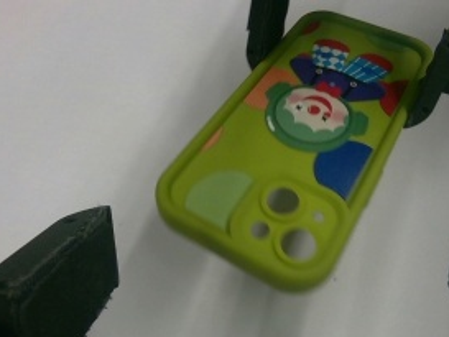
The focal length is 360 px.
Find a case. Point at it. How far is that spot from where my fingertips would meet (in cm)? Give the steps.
Where the fingertips would meet: pixel (282, 221), depth ≈ 11.4 cm
Case: pixel (290, 165), depth ≈ 14.4 cm
Ahead = object depth - fingertip depth = 14.4 - 11.4 = 3.0 cm
Right of the fingertips ≈ 0.6 cm
Down from the fingertips ≈ -2.0 cm
Total distance = sqrt(ahead^2 + right^2 + down^2) = sqrt(3.0^2 + 0.6^2 + (-2.0)^2) = 3.7 cm
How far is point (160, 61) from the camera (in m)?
0.284
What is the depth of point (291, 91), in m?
0.166
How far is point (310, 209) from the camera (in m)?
0.133
